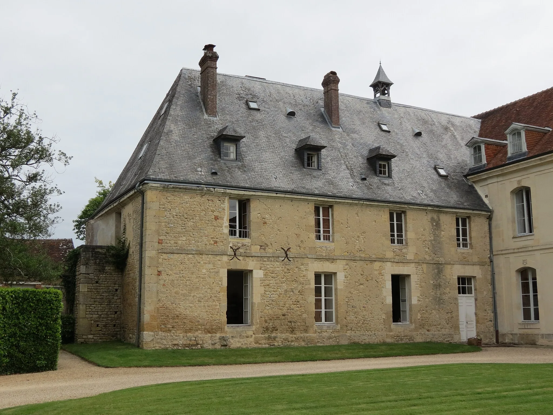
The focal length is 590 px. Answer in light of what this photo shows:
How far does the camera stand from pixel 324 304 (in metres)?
18.2

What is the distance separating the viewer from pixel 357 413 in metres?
7.59

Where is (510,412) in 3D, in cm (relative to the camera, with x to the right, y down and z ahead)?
(296, 260, 752)

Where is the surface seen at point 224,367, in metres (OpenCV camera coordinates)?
(-1.20, 3.68, 13.65)

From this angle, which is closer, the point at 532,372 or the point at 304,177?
the point at 532,372

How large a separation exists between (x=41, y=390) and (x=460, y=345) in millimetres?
12676

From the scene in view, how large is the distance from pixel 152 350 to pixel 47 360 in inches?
114

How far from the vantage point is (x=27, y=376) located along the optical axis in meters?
12.4

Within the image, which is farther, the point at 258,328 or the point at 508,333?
the point at 508,333

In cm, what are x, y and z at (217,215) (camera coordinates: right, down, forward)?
(-168, 23, 1692)

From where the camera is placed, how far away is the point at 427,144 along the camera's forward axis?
75.1 feet

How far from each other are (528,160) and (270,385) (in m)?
13.2

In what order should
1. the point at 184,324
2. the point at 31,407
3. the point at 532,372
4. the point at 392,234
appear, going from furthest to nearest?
1. the point at 392,234
2. the point at 184,324
3. the point at 532,372
4. the point at 31,407

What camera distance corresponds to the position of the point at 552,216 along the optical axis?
1872 cm

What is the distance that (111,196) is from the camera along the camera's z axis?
68.8 feet

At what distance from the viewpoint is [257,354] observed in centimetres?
1535

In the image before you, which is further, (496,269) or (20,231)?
(496,269)

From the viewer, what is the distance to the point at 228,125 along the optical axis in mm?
18906

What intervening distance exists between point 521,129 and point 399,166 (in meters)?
4.20

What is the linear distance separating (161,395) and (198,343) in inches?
274

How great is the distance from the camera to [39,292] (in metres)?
13.3

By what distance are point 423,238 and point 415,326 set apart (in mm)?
2892

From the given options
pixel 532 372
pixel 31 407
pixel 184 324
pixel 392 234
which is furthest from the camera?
pixel 392 234
